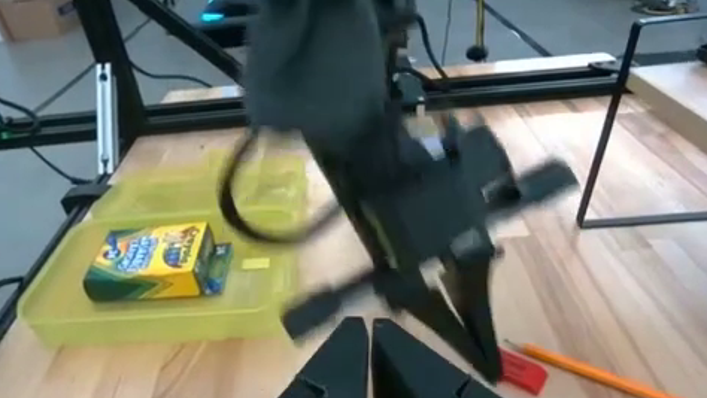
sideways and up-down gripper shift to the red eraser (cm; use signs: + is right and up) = (+12, -13)
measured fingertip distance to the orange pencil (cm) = 27
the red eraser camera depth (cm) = 33
